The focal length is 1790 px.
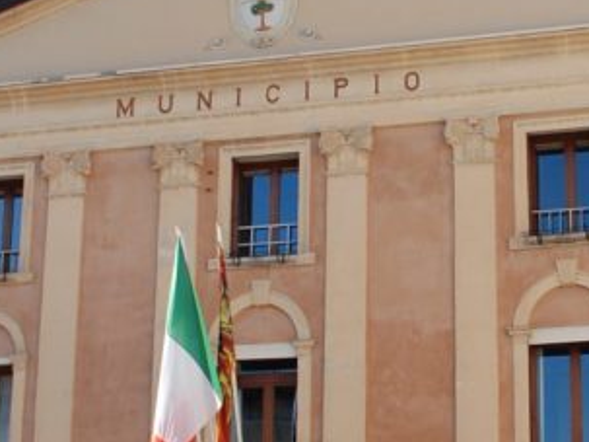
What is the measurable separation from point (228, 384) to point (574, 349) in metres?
4.37

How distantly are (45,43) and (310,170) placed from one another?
4.72 metres

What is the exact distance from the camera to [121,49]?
2566cm

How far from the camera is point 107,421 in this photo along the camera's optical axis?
78.9 ft

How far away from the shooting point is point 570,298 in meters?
22.5

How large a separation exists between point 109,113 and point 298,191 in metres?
3.08

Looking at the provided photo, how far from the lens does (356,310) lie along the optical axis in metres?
23.2

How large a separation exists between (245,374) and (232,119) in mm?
3535

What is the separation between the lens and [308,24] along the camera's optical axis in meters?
24.7

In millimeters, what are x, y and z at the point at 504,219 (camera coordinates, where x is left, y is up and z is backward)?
(-2709, 25, -23005)

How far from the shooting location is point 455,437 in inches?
880

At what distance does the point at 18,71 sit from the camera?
2620cm

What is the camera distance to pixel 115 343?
24389 mm

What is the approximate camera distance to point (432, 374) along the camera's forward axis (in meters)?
22.8

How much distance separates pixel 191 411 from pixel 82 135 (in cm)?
533

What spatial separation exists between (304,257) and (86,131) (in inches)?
152

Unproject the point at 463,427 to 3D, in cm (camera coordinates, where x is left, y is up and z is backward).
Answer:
(-211, -258, -2232)

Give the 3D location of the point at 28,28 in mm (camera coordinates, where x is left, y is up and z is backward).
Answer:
(3852, 2793, -26338)
